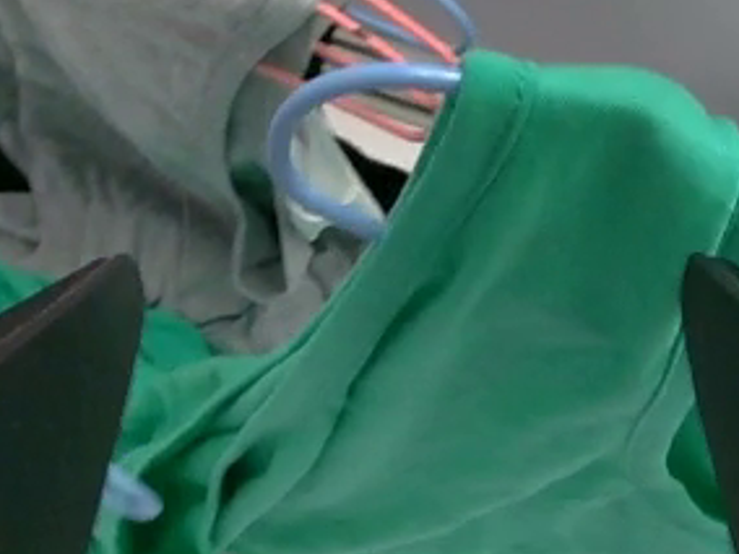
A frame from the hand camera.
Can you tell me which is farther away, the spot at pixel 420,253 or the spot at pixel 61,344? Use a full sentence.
For the spot at pixel 420,253 versus the spot at pixel 61,344, the deeper object is the spot at pixel 420,253.
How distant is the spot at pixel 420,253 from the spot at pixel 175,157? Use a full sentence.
The straight-line distance between the spot at pixel 175,157 and the spot at pixel 420,253 is 13.2 inches.
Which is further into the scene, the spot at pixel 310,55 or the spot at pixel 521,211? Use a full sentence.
Of the spot at pixel 310,55 and the spot at pixel 521,211, the one farther from the camera is the spot at pixel 310,55.
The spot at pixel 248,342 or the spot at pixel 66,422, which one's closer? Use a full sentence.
In the comparison between the spot at pixel 66,422 and the spot at pixel 248,342, the closer to the camera is the spot at pixel 66,422.
